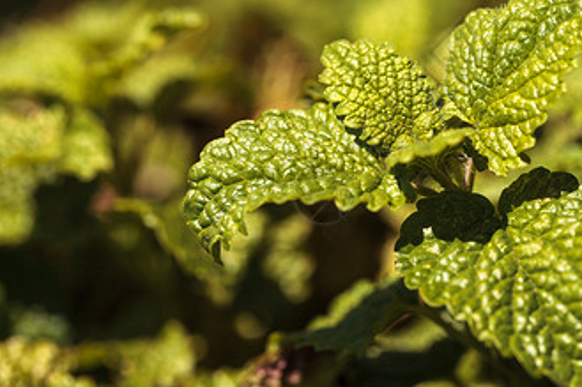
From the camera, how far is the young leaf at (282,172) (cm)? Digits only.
23.8
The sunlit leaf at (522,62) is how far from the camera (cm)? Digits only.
24.6
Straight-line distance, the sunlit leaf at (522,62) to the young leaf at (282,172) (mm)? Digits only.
48
